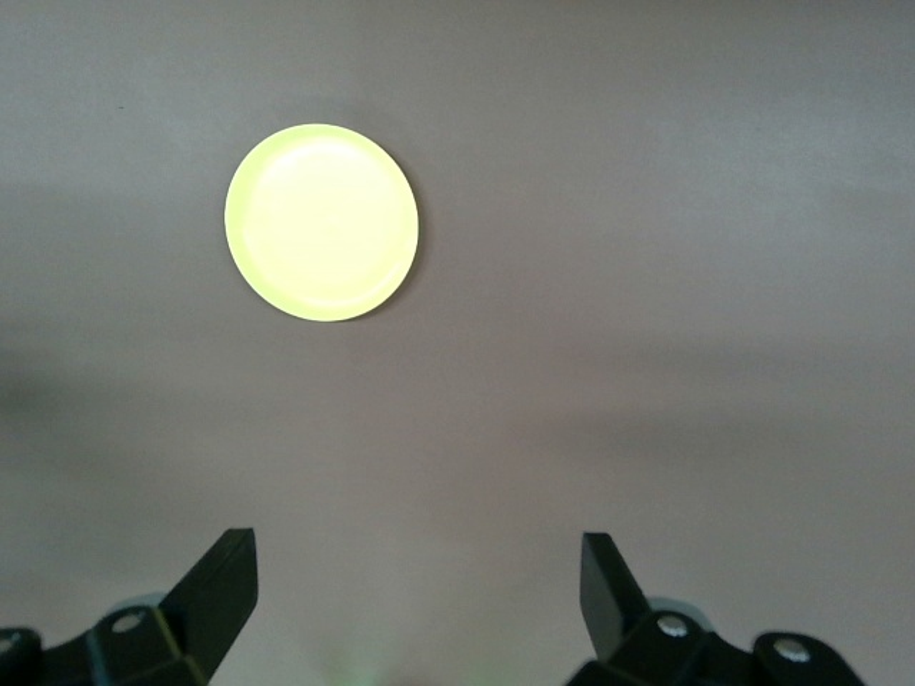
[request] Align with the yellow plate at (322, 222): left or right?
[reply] left
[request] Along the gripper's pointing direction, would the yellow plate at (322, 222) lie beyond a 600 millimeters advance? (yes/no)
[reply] no
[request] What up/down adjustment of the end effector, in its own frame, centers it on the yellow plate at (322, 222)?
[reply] up by 135 millimeters
